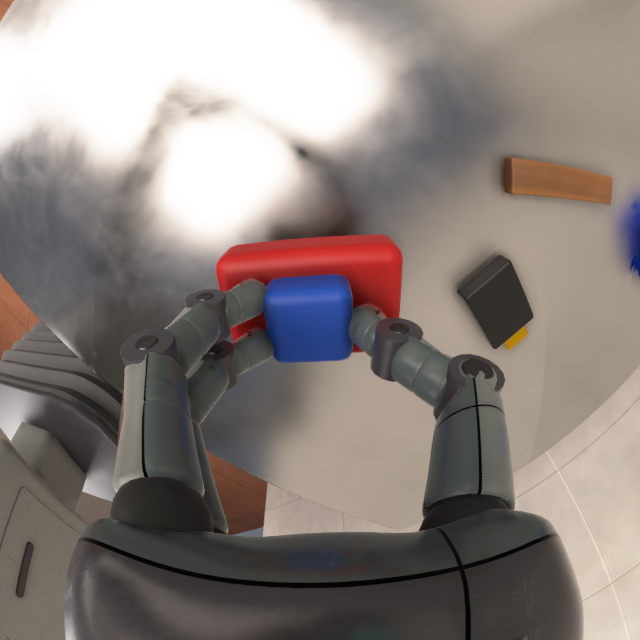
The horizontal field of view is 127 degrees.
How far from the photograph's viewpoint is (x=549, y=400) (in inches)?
11.58

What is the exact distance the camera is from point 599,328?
0.24 metres

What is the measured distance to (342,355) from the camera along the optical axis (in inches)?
5.01

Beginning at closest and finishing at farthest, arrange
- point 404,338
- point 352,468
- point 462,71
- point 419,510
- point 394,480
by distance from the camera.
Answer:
point 404,338 < point 462,71 < point 352,468 < point 394,480 < point 419,510

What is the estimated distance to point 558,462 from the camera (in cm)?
41.8

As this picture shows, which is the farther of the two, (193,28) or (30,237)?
(30,237)

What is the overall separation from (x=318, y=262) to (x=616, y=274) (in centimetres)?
35.6

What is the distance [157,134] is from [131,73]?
0.06 m

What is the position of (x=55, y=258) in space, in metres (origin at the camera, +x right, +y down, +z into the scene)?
(-0.245, -0.057, 0.183)

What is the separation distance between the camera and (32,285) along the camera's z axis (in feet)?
0.63

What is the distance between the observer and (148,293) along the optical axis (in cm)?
20.6

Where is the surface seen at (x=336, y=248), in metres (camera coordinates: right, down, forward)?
(0.007, -0.032, 0.124)

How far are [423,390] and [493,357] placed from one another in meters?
0.21

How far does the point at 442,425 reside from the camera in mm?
68

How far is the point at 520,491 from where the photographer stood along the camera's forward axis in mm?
445

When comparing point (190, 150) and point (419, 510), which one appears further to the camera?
point (419, 510)

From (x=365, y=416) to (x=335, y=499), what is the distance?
0.20 metres

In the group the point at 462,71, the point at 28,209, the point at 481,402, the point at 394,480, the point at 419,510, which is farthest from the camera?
the point at 419,510

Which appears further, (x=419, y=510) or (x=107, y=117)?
(x=419, y=510)

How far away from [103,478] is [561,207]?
72.9 cm

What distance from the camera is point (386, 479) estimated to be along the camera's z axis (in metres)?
0.35

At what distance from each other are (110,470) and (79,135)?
0.47 meters

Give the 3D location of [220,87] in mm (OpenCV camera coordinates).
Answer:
(-65, -151, 136)
